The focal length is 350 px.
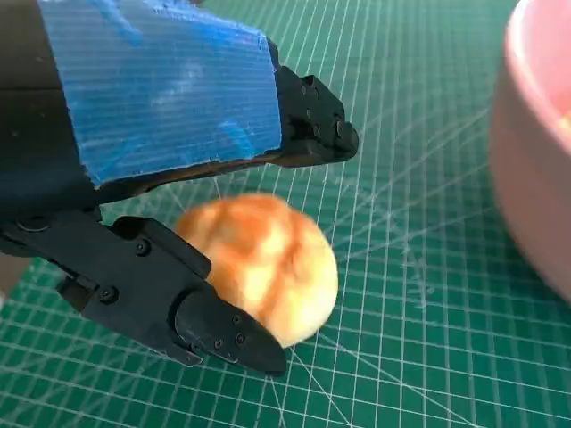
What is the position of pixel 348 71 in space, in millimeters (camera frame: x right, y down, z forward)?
(48, -109, 263)

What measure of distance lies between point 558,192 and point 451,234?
84 millimetres

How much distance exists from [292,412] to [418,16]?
0.315 m

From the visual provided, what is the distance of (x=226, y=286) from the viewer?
0.434 feet

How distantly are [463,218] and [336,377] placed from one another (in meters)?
0.108

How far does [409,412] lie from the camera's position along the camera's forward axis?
5.57 inches

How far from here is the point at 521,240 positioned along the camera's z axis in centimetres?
13.8

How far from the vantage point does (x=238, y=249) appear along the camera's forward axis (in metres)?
0.139

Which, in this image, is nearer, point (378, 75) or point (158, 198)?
point (158, 198)

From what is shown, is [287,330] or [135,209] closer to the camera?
[287,330]

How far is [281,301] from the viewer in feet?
0.448

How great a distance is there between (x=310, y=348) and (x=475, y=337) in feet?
0.241

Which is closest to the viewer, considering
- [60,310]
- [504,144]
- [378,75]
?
[504,144]

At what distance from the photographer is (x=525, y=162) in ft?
0.373

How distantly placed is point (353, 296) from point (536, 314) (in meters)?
0.083

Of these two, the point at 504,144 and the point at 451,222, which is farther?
the point at 451,222

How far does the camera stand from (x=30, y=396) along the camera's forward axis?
154mm

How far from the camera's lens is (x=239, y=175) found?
0.706ft

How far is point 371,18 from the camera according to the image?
299mm

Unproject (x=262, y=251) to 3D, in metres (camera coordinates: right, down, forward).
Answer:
(-0.009, 0.014, 0.139)

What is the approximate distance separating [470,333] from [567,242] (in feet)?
0.216

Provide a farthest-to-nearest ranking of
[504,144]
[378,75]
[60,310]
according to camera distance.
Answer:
[378,75]
[60,310]
[504,144]

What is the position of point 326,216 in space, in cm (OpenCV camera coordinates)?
(2.3, 0.0, 19.5)
